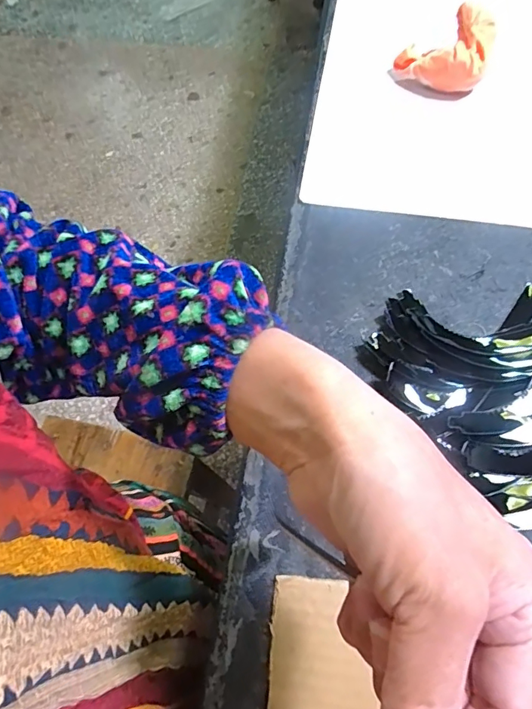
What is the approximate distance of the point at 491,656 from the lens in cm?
14.2

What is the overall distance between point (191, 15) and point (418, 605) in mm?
2239

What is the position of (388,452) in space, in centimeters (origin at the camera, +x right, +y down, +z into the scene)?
(3.8, 3.0, 14.1)

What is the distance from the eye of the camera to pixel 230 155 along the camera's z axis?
1534 mm

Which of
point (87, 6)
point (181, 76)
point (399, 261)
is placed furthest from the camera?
point (87, 6)

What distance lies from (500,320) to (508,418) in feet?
0.279

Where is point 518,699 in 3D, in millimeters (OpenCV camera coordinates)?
(75, 103, 136)

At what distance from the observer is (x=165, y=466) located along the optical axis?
0.601 meters

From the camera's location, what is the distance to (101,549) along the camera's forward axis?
0.315 m

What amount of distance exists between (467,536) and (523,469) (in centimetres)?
21.9

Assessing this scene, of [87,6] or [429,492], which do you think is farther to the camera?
[87,6]

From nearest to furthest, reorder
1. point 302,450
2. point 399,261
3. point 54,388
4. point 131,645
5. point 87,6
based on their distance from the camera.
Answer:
point 302,450 → point 54,388 → point 131,645 → point 399,261 → point 87,6

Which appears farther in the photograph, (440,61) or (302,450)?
(440,61)

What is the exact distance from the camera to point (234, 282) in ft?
0.625

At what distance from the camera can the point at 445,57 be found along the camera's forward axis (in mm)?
436

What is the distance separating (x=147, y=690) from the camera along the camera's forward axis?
0.357m

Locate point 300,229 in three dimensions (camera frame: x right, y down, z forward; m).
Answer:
(0.032, -0.116, 0.421)

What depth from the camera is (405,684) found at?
0.410ft

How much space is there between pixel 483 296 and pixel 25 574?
1.230 feet

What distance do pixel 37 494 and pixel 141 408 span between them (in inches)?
4.80

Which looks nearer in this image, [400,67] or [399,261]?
[399,261]

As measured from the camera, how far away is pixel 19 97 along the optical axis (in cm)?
176.7

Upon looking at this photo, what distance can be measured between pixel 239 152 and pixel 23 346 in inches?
57.53
